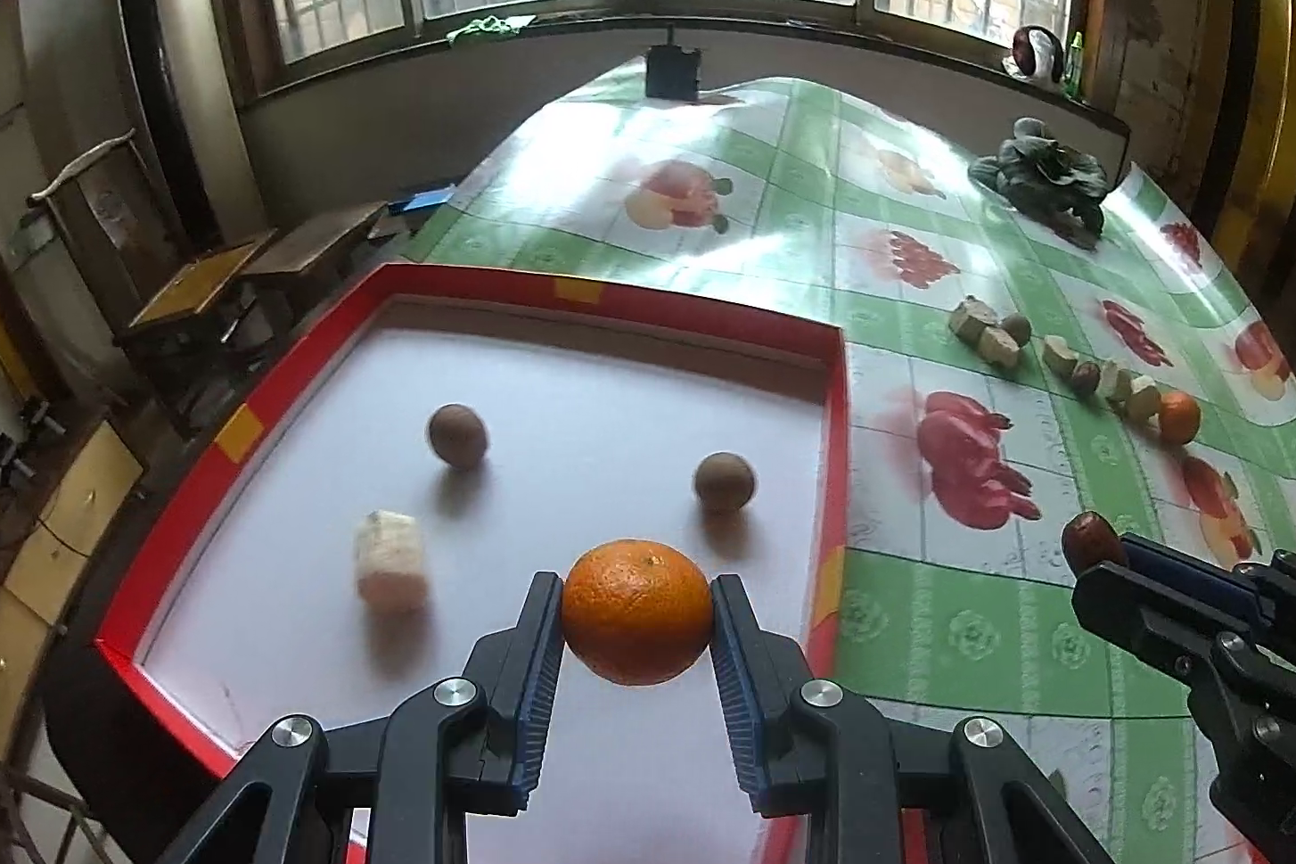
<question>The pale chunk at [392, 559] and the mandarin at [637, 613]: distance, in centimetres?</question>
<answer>10.0cm</answer>
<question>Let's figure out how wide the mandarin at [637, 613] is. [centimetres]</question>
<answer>3.1cm</answer>
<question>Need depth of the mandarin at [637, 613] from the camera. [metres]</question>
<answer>0.103m</answer>
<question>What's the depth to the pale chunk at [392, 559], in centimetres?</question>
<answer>16.5cm</answer>
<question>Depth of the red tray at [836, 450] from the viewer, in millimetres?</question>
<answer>207mm</answer>
